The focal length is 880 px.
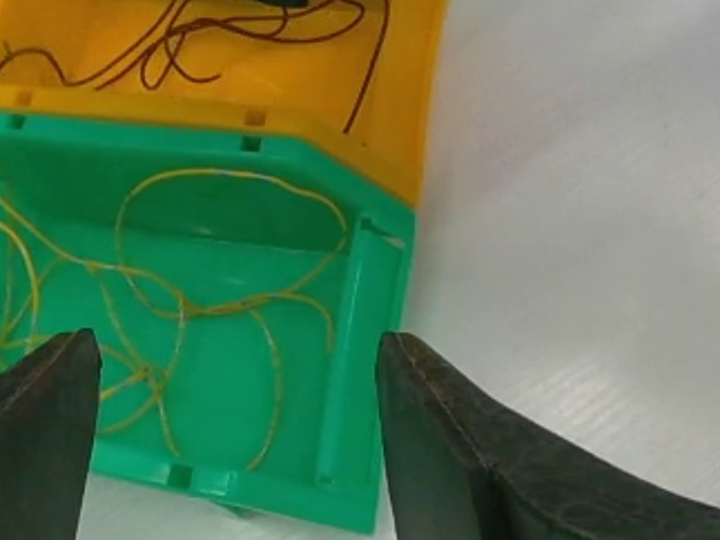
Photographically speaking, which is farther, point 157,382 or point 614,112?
point 614,112

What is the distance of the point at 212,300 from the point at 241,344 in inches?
0.90

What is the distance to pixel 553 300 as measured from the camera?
349 mm

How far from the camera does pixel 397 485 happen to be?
13.7 cm

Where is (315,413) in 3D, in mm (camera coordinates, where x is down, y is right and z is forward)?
(55, -18, 335)

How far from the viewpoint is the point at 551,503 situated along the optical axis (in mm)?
78

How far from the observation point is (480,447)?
0.309 feet

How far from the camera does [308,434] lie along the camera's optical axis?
33.2cm

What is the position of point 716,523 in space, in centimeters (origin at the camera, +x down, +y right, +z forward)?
(2.0, 2.7, 7.1)

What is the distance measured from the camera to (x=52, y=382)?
0.390 feet

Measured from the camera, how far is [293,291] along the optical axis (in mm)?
354

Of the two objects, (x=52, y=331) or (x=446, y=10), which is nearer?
(x=52, y=331)

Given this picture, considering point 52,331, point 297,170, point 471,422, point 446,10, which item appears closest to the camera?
point 471,422

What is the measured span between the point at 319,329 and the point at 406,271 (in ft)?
0.151

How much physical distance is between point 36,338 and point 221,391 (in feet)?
0.269

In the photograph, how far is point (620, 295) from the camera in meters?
0.348

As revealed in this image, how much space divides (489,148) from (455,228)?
0.131ft

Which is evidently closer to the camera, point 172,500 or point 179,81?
point 172,500

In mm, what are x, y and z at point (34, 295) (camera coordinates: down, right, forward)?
(11, -136, 353)

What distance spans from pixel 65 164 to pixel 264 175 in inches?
3.07

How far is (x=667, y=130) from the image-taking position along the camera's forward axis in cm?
37.3

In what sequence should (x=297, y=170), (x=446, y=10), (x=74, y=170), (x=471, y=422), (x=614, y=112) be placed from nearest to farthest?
(x=471, y=422) < (x=297, y=170) < (x=74, y=170) < (x=614, y=112) < (x=446, y=10)

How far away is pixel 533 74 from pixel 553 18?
3.1 centimetres
